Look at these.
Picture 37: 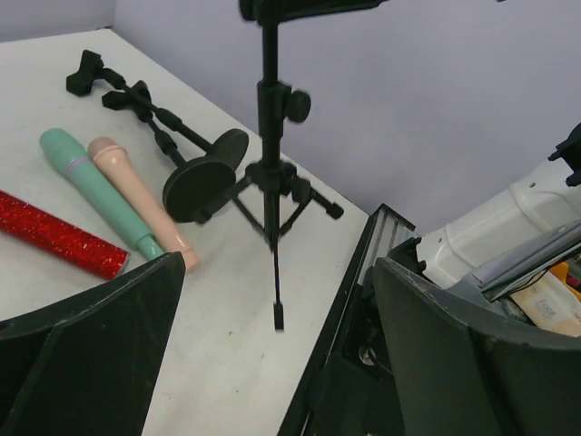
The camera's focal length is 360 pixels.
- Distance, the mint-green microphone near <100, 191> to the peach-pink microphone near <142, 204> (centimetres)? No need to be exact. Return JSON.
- {"result_cm": 5}
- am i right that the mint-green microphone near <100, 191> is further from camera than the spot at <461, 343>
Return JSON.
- {"result": true}
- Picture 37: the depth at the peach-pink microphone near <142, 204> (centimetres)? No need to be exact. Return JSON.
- {"result_cm": 47}
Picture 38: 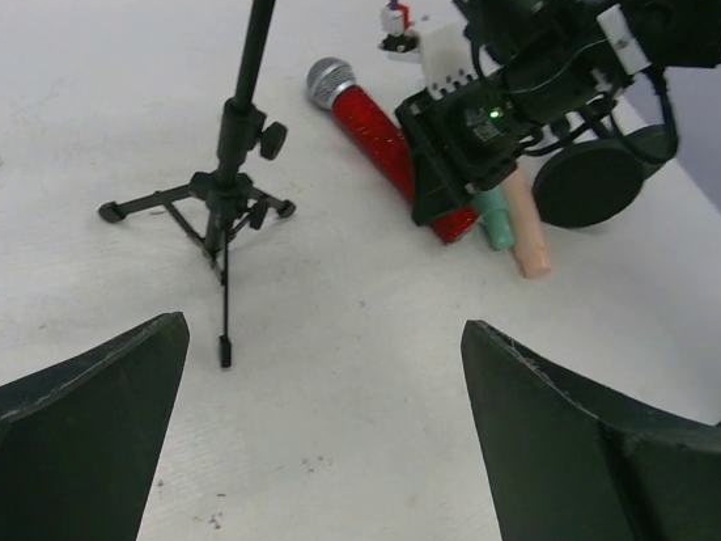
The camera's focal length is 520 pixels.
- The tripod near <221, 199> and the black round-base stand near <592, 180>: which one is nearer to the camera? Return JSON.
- {"result": "tripod"}
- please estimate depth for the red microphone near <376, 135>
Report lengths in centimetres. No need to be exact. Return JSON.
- {"result_cm": 51}
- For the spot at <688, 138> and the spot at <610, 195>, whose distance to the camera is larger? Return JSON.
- {"result": "spot at <688, 138>"}
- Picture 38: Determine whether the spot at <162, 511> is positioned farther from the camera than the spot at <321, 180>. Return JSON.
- {"result": false}
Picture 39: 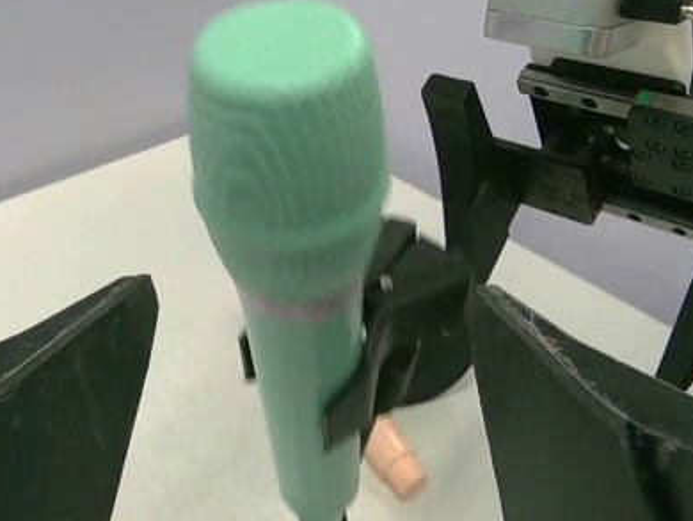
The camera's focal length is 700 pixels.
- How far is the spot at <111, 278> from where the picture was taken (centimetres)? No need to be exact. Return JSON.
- {"result_cm": 65}
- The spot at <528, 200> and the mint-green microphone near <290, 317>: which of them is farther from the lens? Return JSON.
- {"result": "spot at <528, 200>"}
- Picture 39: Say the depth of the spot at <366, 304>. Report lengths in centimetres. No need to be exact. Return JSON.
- {"result_cm": 22}
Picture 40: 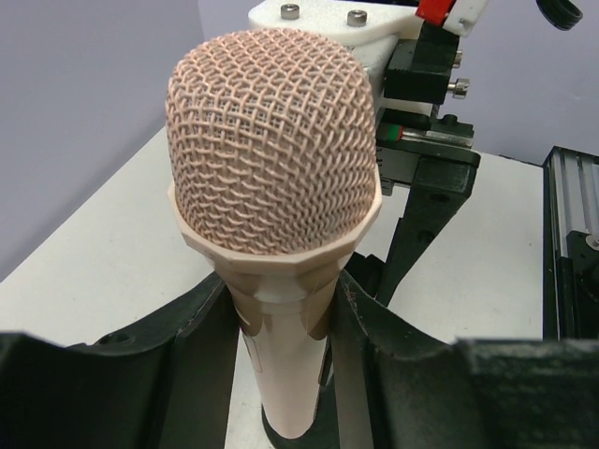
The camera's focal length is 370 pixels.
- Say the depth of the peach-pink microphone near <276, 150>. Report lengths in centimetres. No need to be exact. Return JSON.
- {"result_cm": 6}
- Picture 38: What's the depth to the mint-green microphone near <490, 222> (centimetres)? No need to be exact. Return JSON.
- {"result_cm": 52}
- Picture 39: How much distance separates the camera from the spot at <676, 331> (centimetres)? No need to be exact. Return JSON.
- {"result_cm": 27}
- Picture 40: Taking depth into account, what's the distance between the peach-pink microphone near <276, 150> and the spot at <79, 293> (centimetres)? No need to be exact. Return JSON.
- {"result_cm": 54}
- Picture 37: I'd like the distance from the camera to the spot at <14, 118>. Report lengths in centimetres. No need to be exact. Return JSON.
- {"result_cm": 51}
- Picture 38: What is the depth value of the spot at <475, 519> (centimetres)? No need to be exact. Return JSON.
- {"result_cm": 38}
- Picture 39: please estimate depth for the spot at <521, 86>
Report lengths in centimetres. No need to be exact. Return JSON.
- {"result_cm": 28}
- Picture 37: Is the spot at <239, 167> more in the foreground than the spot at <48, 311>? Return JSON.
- {"result": false}
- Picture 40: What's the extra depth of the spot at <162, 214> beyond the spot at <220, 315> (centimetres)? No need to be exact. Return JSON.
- {"result_cm": 48}
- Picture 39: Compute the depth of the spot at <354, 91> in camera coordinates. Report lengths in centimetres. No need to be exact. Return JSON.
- {"result_cm": 13}
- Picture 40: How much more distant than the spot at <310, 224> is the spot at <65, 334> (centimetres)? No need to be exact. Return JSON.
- {"result_cm": 39}
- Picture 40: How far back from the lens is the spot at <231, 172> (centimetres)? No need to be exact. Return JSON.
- {"result_cm": 6}
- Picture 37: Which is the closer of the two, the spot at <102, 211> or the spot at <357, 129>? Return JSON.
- {"result": "spot at <102, 211>"}
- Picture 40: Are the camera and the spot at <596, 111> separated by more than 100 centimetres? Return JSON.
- {"result": false}
